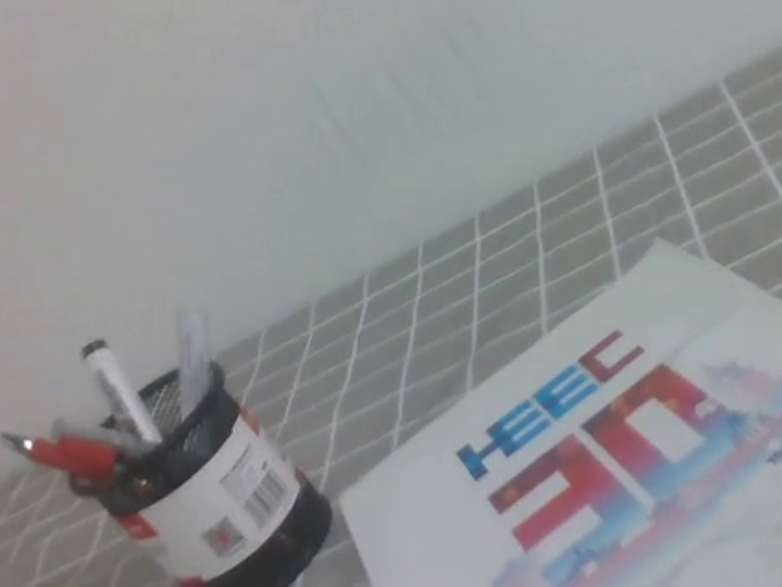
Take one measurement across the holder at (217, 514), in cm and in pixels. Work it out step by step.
True span ≈ 7.4 cm
Opposite edges: (153, 555), (261, 437)
Apparent span = √((261 − 153)² + (555 − 437)²) = 160 px
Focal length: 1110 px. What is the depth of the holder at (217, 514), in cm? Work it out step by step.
Depth = focal length × true span ÷ apparent span = 1110 × 7.4 ÷ 160 = 51.3 cm
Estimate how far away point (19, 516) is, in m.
0.84
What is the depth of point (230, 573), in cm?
53.7
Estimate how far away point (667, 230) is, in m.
0.63
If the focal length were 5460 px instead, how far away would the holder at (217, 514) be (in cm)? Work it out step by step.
Depth = focal length × true span ÷ apparent span = 5460 × 7.4 ÷ 160 = 252.5 cm
